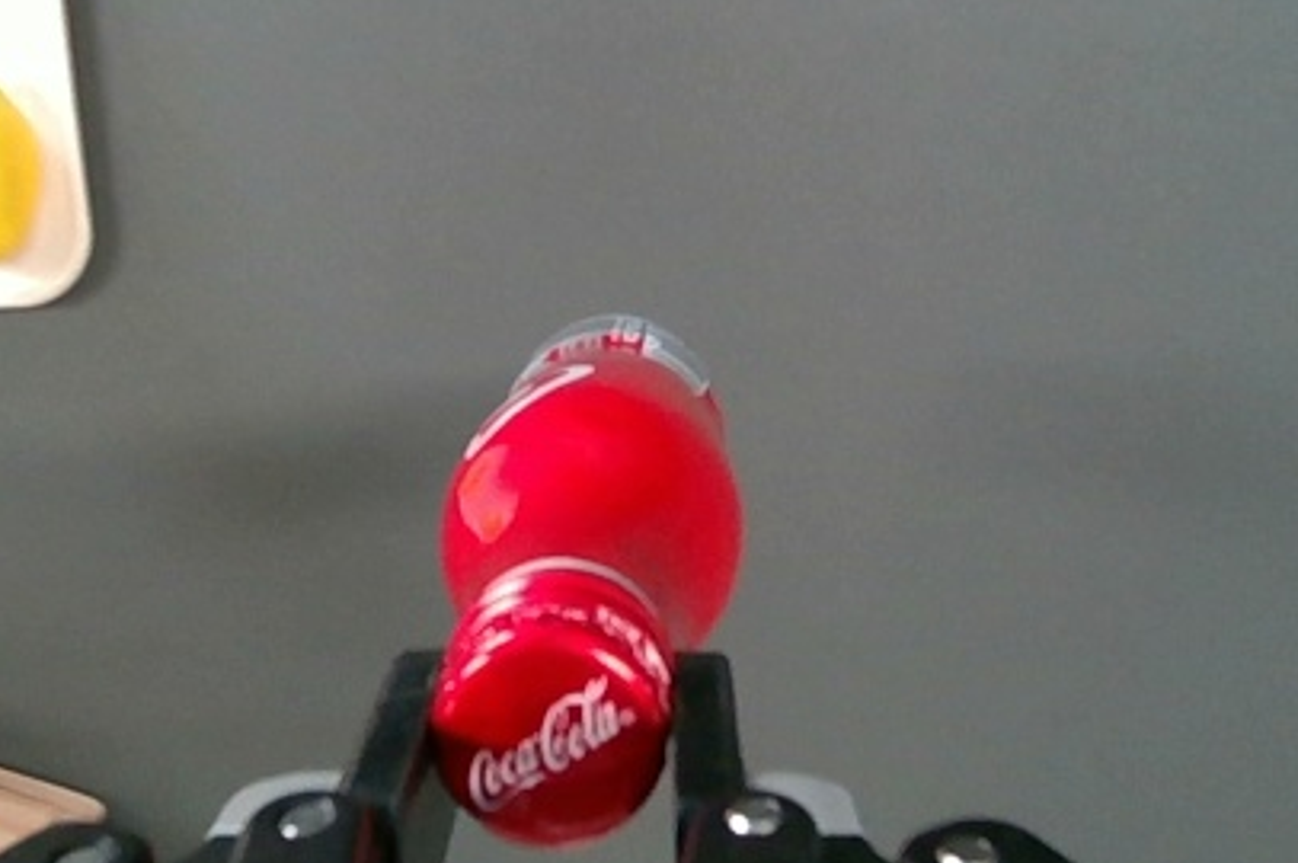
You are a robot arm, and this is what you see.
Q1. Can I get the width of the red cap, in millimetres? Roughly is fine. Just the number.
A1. 26

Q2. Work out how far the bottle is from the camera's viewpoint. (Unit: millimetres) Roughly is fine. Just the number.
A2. 180

